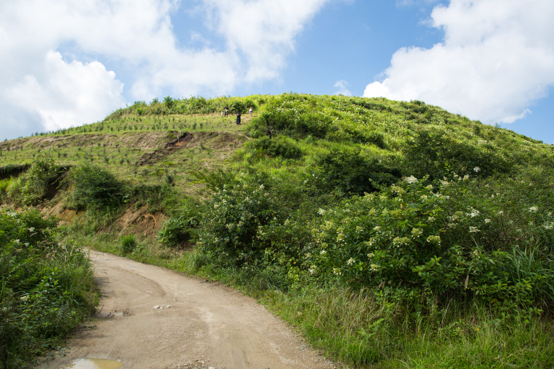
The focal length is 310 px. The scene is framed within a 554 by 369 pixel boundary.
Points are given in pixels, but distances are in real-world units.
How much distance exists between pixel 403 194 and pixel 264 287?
13.3 feet

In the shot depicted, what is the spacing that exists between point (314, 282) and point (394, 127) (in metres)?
24.6

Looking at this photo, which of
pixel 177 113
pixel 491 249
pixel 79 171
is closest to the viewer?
pixel 491 249

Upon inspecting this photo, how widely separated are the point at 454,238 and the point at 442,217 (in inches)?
16.0

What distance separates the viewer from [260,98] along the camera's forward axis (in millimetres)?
32137

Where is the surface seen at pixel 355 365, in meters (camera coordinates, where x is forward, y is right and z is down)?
(4.09, 1.00, 2.33)

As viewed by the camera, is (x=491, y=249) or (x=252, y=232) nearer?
(x=491, y=249)

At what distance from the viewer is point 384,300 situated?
470 centimetres

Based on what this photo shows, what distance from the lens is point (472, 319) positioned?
4314 millimetres

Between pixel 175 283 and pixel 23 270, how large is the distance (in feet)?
13.1

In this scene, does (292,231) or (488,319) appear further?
(292,231)

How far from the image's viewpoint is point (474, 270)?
14.3 ft

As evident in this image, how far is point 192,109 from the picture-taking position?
31101 millimetres

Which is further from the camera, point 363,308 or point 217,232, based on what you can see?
point 217,232

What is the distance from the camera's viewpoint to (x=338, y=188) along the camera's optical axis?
12.9 metres

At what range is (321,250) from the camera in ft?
22.0

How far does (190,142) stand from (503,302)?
19.3 m

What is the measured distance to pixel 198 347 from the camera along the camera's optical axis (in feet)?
15.1

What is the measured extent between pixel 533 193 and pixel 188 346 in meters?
9.47

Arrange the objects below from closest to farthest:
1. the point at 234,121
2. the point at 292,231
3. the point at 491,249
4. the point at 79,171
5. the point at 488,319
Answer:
the point at 488,319 → the point at 491,249 → the point at 292,231 → the point at 79,171 → the point at 234,121

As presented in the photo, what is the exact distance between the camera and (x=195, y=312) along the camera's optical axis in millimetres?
6265

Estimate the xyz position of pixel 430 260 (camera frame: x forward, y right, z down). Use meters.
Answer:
(4.43, 2.14, 1.05)

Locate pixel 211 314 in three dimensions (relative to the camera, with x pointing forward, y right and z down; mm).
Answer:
(6158, -1299, 2562)
